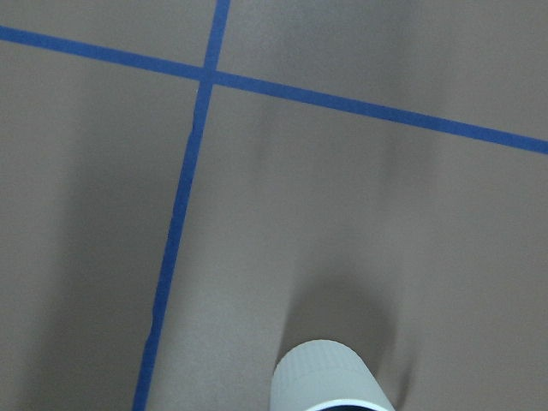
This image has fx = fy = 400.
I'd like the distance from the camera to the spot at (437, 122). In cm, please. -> roughly 30.4 cm
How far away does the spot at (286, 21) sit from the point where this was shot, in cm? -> roughly 29.8 cm
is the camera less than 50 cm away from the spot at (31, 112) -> yep
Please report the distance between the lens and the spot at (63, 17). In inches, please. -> roughly 11.5 in
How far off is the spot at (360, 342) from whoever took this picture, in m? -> roughly 0.309 m
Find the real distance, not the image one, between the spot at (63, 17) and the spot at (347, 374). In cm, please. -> roughly 32.0 cm
